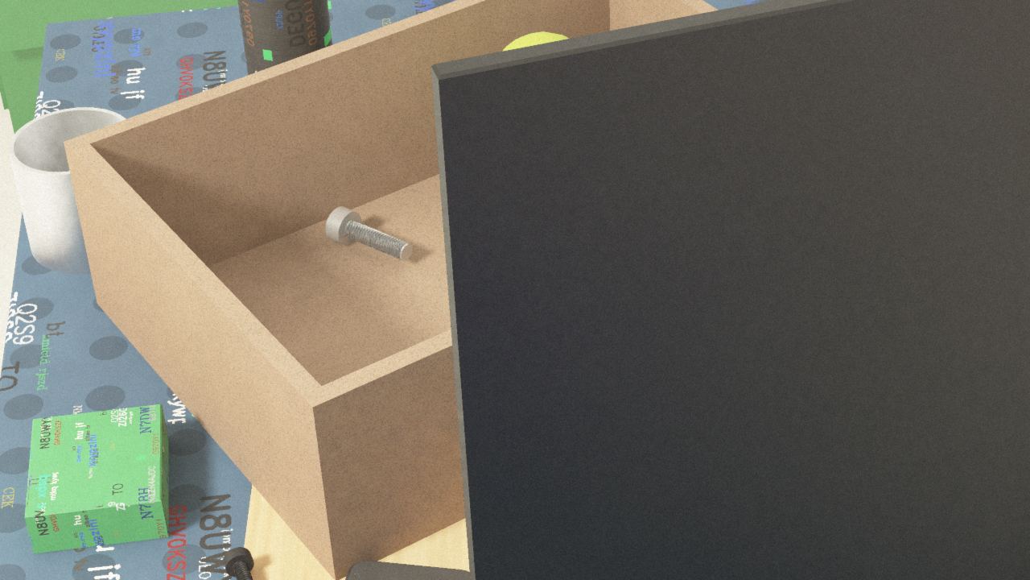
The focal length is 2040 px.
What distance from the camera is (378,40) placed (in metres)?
1.283

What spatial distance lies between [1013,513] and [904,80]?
0.204 m

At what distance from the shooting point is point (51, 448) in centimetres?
112.3

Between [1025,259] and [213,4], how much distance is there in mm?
2086

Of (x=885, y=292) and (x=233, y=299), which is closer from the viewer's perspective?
(x=885, y=292)

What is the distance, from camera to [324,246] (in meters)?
1.307

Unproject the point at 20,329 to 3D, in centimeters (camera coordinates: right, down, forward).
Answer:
(-30.5, 2.5, 125.6)

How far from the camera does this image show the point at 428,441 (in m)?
1.058

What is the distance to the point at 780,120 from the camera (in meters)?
0.603

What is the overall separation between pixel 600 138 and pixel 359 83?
28.33 inches

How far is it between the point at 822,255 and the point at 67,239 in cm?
74.9

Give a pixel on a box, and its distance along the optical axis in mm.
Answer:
[98,478], 1102 mm

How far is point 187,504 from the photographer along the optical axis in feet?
3.686

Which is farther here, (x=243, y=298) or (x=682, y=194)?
(x=243, y=298)

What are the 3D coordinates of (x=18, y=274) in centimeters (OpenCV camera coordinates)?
(-31.8, -1.0, 130.3)

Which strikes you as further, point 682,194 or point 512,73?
point 682,194

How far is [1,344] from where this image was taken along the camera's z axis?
240.9 centimetres

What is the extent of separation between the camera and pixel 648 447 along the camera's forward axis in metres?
0.664
